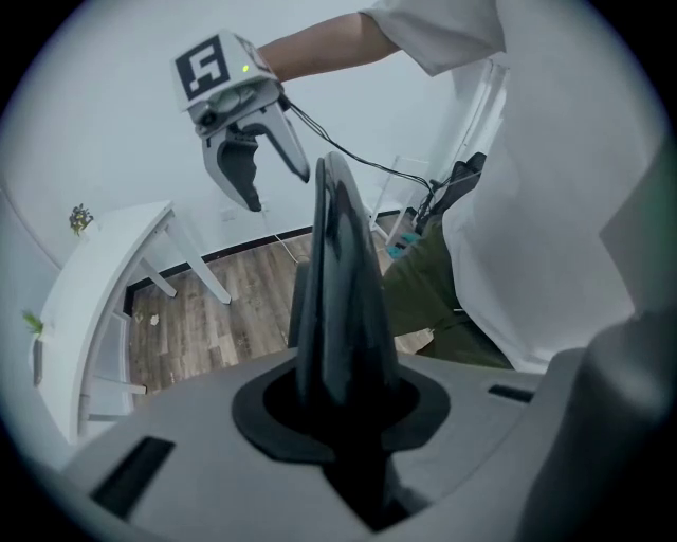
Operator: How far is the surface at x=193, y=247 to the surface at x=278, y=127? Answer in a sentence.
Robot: The distance of the surface at x=193, y=247 from the surface at x=278, y=127 is about 79.0 cm.
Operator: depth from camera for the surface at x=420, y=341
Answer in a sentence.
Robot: The surface at x=420, y=341 lies at roughly 104.8 cm from the camera.
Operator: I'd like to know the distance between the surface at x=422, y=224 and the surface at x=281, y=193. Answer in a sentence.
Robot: distance from the surface at x=422, y=224 to the surface at x=281, y=193 is roughly 109.5 cm
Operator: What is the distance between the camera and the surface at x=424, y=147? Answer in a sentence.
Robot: The camera sees the surface at x=424, y=147 at a depth of 134.7 cm.
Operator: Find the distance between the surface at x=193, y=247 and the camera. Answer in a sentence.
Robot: The image puts the surface at x=193, y=247 at a depth of 60.1 cm.
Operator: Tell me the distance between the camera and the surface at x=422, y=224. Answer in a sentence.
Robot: Relative to the camera, the surface at x=422, y=224 sits at a depth of 111.9 cm.
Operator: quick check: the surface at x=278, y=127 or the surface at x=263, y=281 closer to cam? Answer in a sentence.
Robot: Between the surface at x=278, y=127 and the surface at x=263, y=281, the one more in the foreground is the surface at x=278, y=127.
